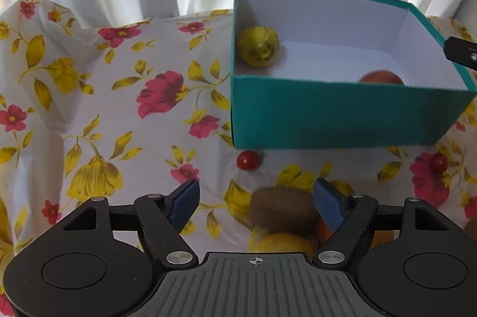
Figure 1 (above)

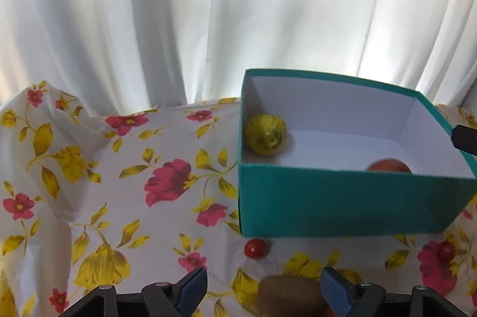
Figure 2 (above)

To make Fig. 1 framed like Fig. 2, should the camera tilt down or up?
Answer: Up.
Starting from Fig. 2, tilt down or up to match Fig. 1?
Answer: Down.
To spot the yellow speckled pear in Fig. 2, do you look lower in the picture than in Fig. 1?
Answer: Yes.
